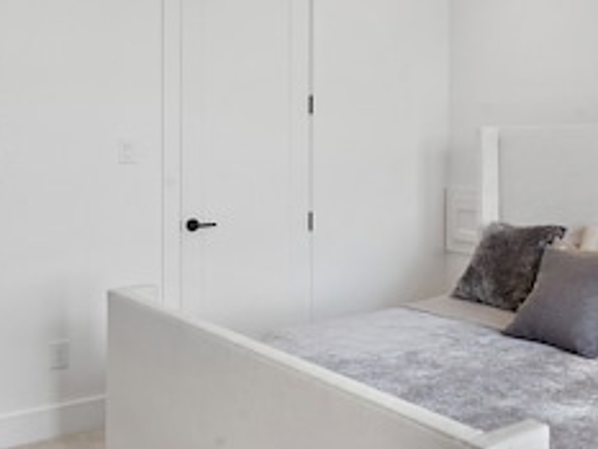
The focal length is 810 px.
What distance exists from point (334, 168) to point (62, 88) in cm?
149

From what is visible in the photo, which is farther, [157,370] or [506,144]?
[506,144]

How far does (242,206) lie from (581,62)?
6.20 ft

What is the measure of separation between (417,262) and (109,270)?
1837 mm

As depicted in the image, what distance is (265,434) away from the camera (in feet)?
7.17

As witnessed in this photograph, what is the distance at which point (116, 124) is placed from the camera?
12.5ft

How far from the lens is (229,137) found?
416 cm

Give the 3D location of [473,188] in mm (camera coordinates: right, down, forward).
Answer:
(1037, -213, 4674)

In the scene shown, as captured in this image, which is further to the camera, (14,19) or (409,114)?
(409,114)

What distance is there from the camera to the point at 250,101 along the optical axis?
4194 mm

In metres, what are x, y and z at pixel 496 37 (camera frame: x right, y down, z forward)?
(1.14, -1.08, 4.44)

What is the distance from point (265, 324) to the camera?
173 inches

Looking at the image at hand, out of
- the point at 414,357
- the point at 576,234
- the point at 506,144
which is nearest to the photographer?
the point at 414,357

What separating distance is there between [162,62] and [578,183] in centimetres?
205

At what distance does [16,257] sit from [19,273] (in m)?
0.07

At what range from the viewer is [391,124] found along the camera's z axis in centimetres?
467

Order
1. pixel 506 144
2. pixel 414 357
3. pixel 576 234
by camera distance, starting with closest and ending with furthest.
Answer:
1. pixel 414 357
2. pixel 576 234
3. pixel 506 144

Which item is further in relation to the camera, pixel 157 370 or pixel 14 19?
pixel 14 19

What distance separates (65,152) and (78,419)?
117cm

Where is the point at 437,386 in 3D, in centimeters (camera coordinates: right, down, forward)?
(43, 48, 249)

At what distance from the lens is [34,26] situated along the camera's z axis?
3.60 metres

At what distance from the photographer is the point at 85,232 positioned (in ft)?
12.5

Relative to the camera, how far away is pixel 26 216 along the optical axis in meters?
3.68
